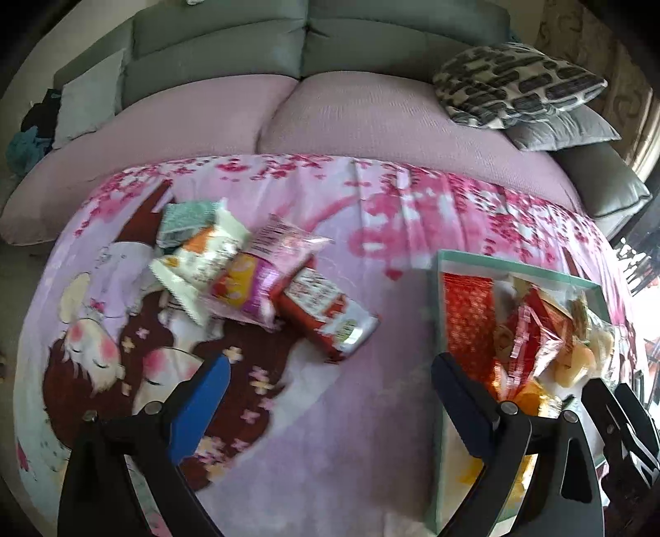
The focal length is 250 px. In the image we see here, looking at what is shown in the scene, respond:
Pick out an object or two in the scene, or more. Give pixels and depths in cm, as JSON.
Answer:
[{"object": "white-orange packet", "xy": [202, 260], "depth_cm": 18.5}, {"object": "pink-purple packet", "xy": [264, 273], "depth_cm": 17.7}, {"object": "red packet", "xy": [326, 314], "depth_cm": 17.8}]

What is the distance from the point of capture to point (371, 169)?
30.3 cm

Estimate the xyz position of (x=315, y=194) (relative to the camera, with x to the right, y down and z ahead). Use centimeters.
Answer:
(-1.4, -9.9, 26.8)

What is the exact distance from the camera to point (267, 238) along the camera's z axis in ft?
0.638

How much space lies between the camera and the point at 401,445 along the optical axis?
0.154 meters

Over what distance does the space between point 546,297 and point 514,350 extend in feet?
0.306

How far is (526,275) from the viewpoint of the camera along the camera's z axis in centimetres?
21.2

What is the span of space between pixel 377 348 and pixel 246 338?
4.06 inches

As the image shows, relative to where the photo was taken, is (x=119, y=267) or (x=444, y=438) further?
(x=119, y=267)

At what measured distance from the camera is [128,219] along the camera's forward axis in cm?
23.7

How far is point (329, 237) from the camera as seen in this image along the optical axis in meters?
0.239

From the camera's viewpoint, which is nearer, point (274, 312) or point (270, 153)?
point (274, 312)

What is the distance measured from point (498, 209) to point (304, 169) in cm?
27.0

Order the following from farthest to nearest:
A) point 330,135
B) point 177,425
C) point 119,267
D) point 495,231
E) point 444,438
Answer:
point 330,135 → point 495,231 → point 119,267 → point 444,438 → point 177,425

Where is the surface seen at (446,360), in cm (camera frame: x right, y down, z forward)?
(5.2, 3.4, 10.0)

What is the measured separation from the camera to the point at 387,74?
591 millimetres

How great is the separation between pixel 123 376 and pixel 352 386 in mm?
203

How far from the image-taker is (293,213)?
25.3 cm
